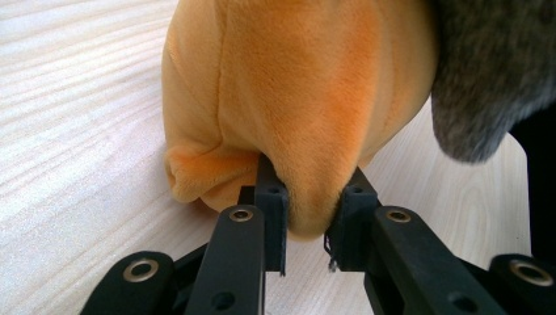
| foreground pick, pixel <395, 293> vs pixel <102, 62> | pixel <395, 293> |
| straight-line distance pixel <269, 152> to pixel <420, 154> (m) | 0.216 |
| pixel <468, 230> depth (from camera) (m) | 0.225 |
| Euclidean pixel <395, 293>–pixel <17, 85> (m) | 0.180 |
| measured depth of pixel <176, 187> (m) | 0.109 |
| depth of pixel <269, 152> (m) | 0.081 |
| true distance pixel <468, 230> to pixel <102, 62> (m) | 0.285 |
